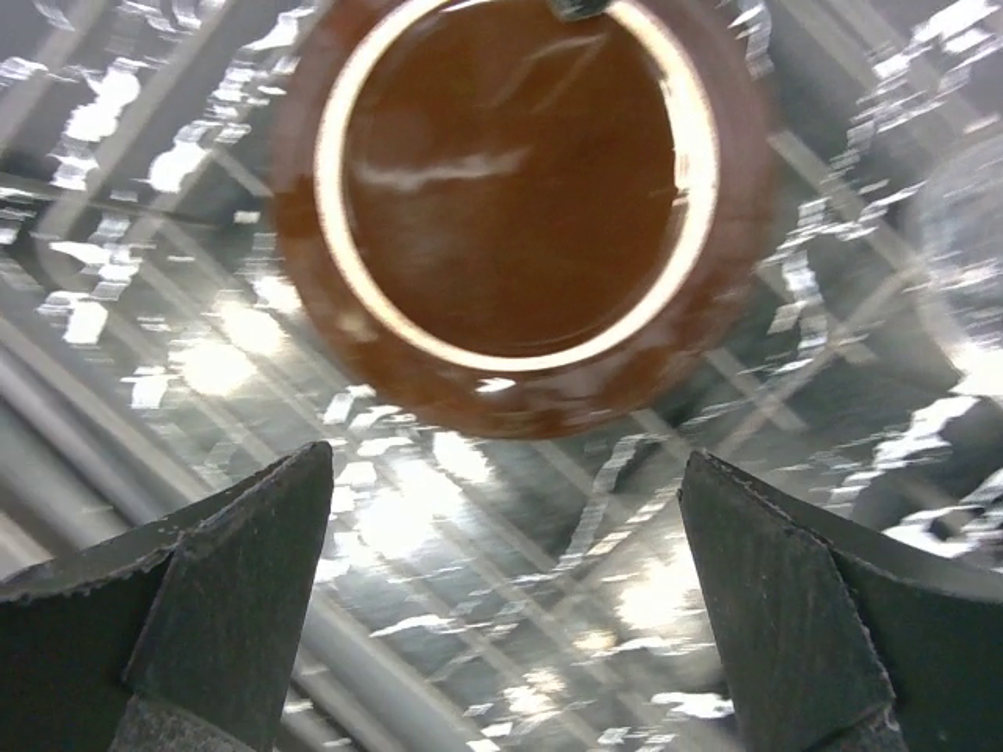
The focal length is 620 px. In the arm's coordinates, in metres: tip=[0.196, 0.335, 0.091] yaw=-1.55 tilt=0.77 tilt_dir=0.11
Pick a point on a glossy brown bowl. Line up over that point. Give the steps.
Glossy brown bowl: pixel (521, 254)
Going straight down, the gripper lands at: (517, 424)
Gap right in the picture ≈ 0.003 m
Gap up in the picture ≈ 0.054 m
Picture right, in the arm's axes = (cos(yaw), sin(yaw)) = (cos(-1.55), sin(-1.55)) = (0.021, -1.000)
Picture up, in the arm's axes = (-sin(yaw), cos(yaw)) = (1.000, 0.021)
Move = gap right × picture right + gap up × picture up = 0.003 × (0.021, -1.000) + 0.054 × (1.000, 0.021) = (0.054, -0.002) m
Target = tip + move = (0.196, 0.335) + (0.054, -0.002) = (0.250, 0.333) m
Distance to move = √(0.054² + (-0.002)²) = 0.054 m
Lined up before moving (within 0.02 m)? 0.054 ≥ 0.02, so no
